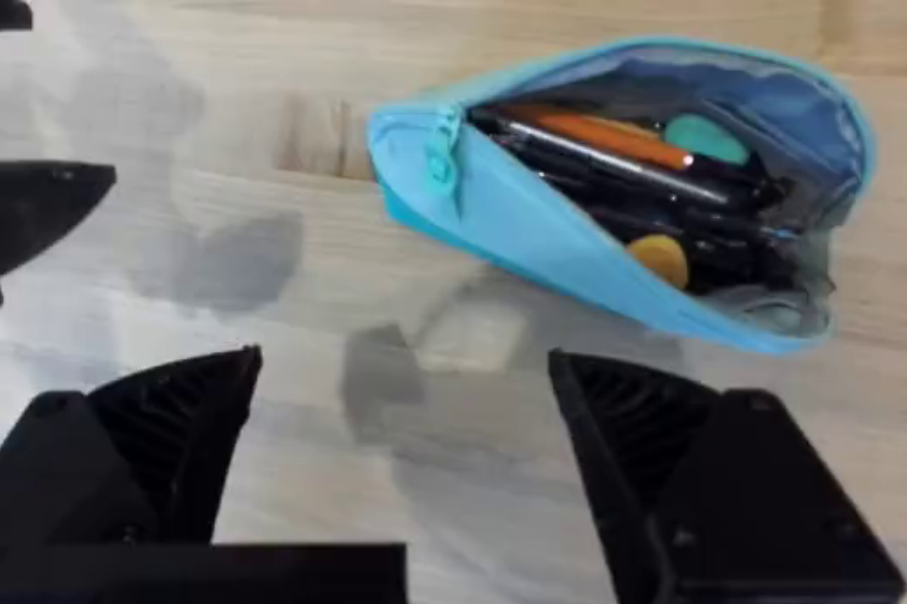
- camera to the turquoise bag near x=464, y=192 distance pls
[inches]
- roughly 12.0 in
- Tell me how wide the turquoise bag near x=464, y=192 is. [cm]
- roughly 11.5 cm
